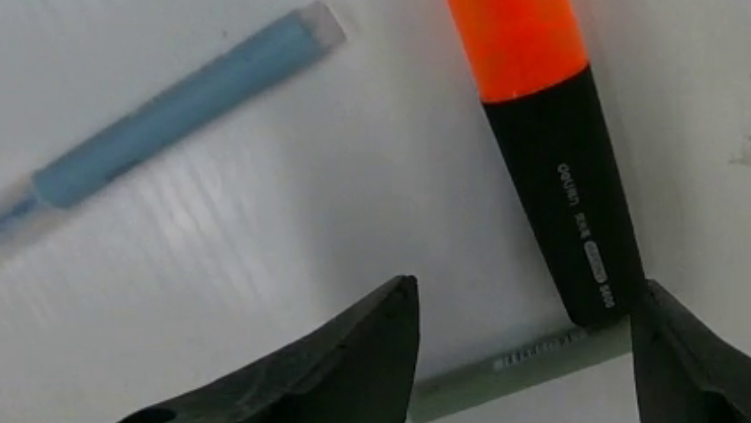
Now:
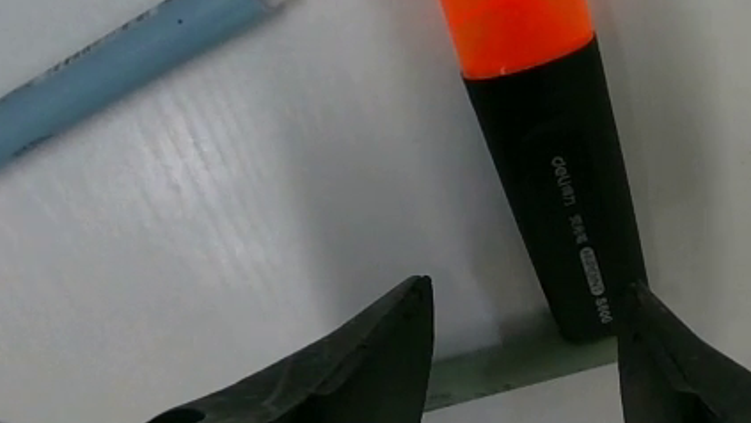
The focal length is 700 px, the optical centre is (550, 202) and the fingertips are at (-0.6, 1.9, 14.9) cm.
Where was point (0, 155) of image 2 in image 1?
[94, 181]
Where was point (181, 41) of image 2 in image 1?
[250, 78]
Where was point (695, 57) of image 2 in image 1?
[671, 77]
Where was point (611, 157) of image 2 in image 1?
[606, 162]
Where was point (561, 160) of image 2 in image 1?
[566, 167]
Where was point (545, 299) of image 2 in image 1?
[557, 291]
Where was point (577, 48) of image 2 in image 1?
[575, 74]
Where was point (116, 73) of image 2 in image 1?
[196, 107]
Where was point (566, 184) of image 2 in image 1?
[570, 187]
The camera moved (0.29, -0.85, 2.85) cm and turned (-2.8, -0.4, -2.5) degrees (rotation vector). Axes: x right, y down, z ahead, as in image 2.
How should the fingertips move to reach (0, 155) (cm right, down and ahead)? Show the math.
Match in image 1: (94, 181)
Lens distortion: small
With the camera's turn undone = (94, 181) rotated by (2.8, 0.4, 2.5) degrees = (102, 127)
Disparity in x = 102 - 0 = 102 px
Pixels from centre = 102 - 550 = -448 px
Depth = (focal length × move right - pixels from centre × move ahead) / disparity = (700 × 0.29 - (-448) × 2.85) / 102 = (203 - (-1276.8)) / 102 = 1479.8 / 102 = 14.5 cm
Right of the camera ≈ -11.6 cm
Down from the camera ≈ -1.0 cm
From the fingertips = (right, down, depth) - fingertips = (-11.6, -1.0, 14.5) - (-0.6, 1.9, 14.9) = (-11.0, -2.9, -0.4) cm
Between the fingers? no
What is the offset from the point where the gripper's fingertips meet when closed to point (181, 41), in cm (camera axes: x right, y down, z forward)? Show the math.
Match in image 1: (250, 78)
Lens distortion: small
With the camera's turn undone = (250, 78) rotated by (2.8, 0.4, 2.5) degrees = (259, 30)
Disparity in x = 259 - 181 = 78 px
Pixels from centre = 259 - 550 = -291 px
Depth = (focal length × move right - pixels from centre × move ahead) / disparity = (700 × 0.29 - (-291) × 2.85) / 78 = (203 - (-829.35)) / 78 = 1032.35 / 78 = 13.2 cm
Right of the camera = (x - centre x) × depth / focal length = (181 - 550) × 13.2 / 700 = -7.0 cm
Down from the camera = (y - centre y) × depth / focal length = (41 - 202) × 13.2 / 700 = -3.0 cm
From the fingertips = (right, down, depth) - fingertips = (-7.0, -3.0, 13.2) - (-0.6, 1.9, 14.9) = (-6.4, -4.9, -1.7) cm
Between the fingers? no
